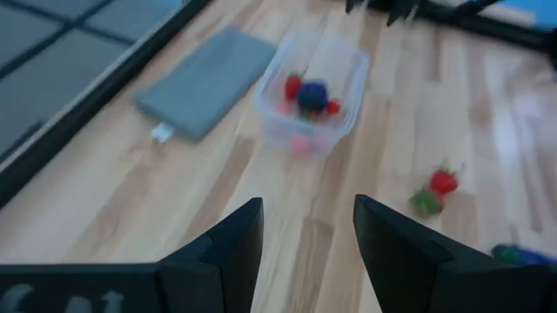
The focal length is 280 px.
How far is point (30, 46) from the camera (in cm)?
162.9
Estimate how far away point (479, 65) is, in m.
0.57
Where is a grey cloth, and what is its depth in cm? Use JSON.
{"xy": [192, 96], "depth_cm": 41.2}
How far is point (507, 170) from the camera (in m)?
0.42
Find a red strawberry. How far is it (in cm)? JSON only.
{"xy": [292, 85], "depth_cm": 43.1}
